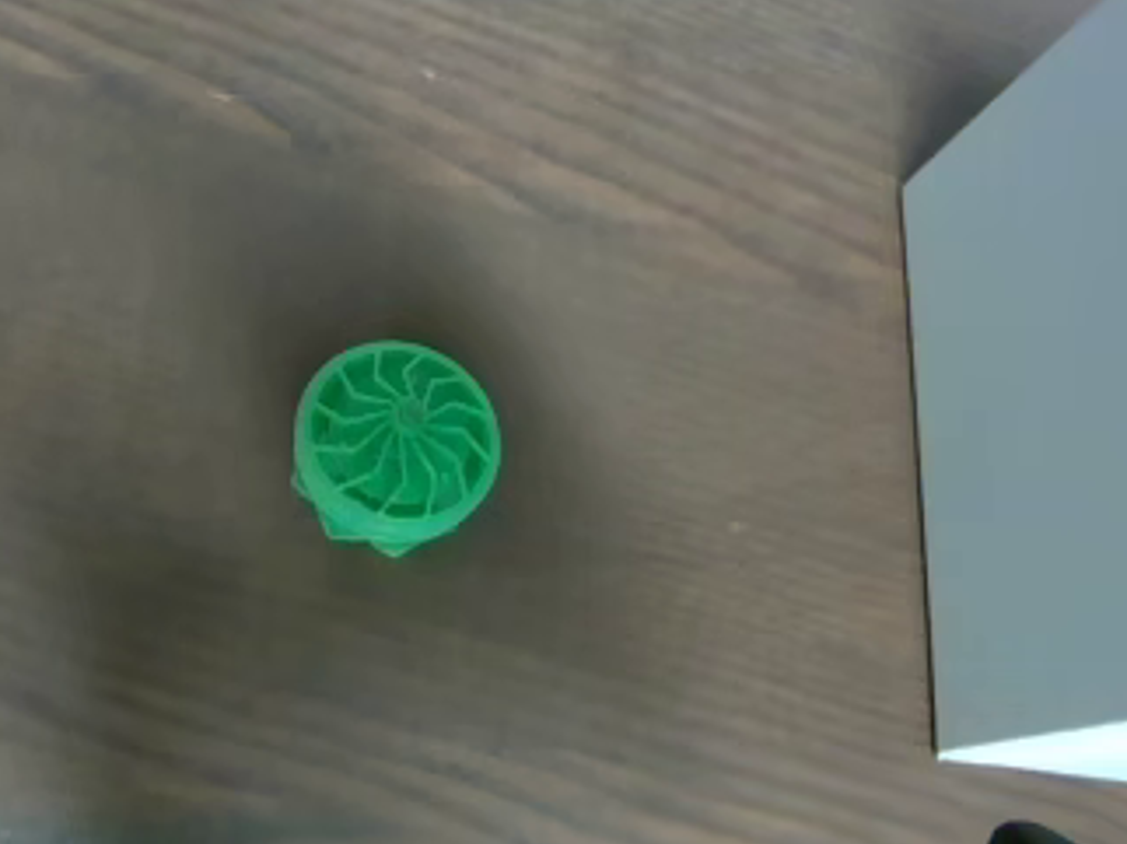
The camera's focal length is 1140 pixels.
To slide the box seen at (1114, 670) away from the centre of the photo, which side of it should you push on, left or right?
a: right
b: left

b

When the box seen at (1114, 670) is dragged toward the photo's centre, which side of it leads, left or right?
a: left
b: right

a

